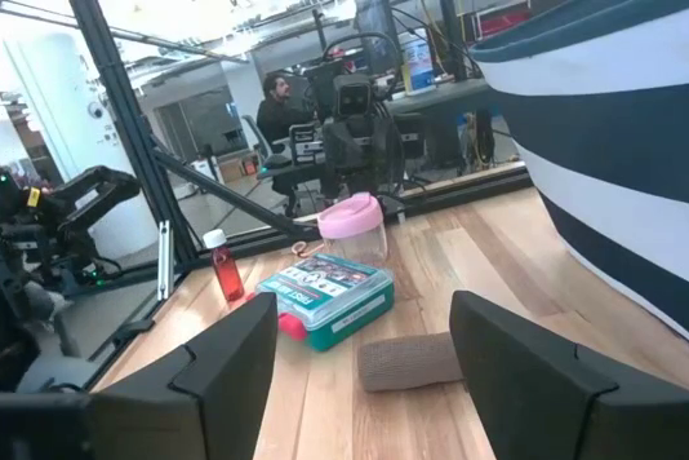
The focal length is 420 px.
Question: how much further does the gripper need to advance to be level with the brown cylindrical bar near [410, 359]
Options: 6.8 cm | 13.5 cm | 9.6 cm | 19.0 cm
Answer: 19.0 cm

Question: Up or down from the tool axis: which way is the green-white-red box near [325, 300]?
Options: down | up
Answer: down

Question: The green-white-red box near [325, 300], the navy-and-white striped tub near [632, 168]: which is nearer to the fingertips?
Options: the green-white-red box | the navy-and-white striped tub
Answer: the navy-and-white striped tub

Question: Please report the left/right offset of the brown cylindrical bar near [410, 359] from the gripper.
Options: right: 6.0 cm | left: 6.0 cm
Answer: right: 6.0 cm

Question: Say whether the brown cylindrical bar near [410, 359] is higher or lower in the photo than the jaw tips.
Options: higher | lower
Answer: lower

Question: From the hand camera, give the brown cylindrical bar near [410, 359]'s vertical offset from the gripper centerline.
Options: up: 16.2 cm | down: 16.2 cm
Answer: down: 16.2 cm

